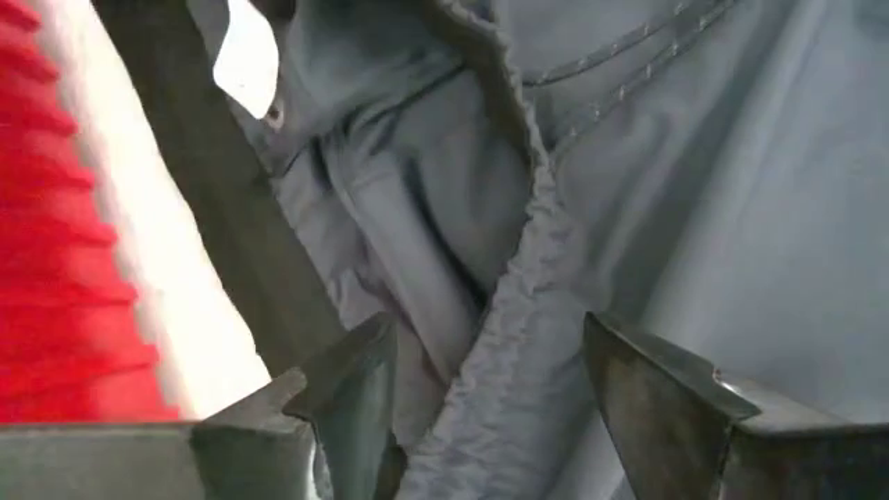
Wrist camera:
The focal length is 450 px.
Query: How far up or down in the gripper frame must the TCP shift to be aligned with the white label? (Unit: centimeters)
Result: up: 6.6 cm
Query: How far ahead of your fingertips is the white label, counting only the way the gripper faces? (Unit: centimeters)
Result: around 13.5 cm
Query: Where does the white label sit, left or right, with respect to the gripper?
Result: left
